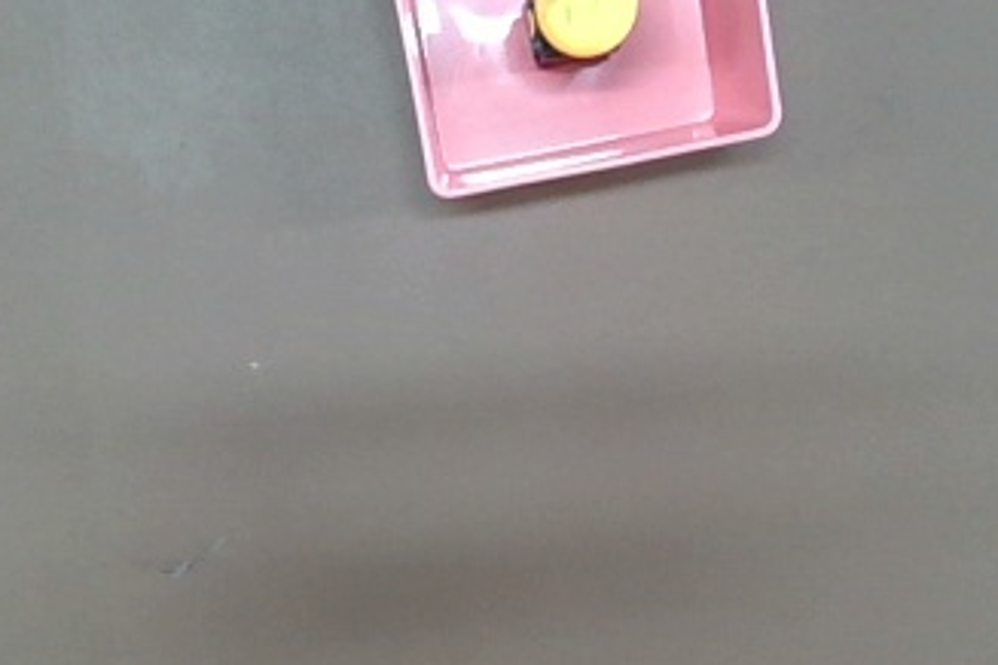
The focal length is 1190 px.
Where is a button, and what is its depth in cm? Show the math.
Location: (584, 1)
Edge pixels: (532, 4), (636, 4)
Size in pixels = 636 − 532 = 104 px
Real size ≈ 4.0 cm
Distance = focal length × real size / size in pixels = 1190 × 4.0 / 104 = 45.8 cm
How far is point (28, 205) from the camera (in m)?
0.55
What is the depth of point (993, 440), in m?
0.57
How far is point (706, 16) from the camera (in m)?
0.52
